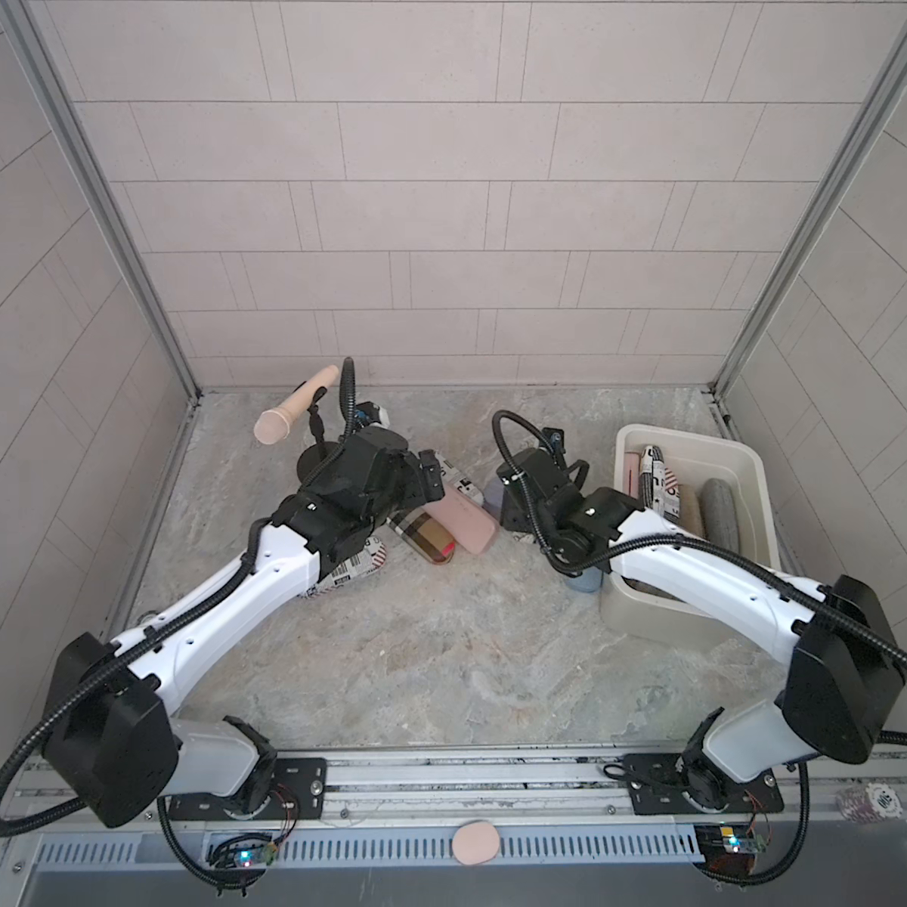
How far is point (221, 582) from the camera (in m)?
0.481
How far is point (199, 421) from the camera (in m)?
1.166
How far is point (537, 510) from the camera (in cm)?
62.4
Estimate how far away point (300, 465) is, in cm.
107.7
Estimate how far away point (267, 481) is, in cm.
107.1
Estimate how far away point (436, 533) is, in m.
0.974
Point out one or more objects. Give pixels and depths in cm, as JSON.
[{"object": "brown plaid glasses case", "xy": [416, 524], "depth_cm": 96.4}, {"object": "black microphone stand", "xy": [317, 425], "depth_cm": 98.6}, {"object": "beige microphone head", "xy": [273, 425], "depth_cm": 82.4}, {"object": "small patterned roll", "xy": [874, 803], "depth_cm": 67.4}]
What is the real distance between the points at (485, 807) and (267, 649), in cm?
38.2
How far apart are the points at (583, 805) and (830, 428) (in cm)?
71.5
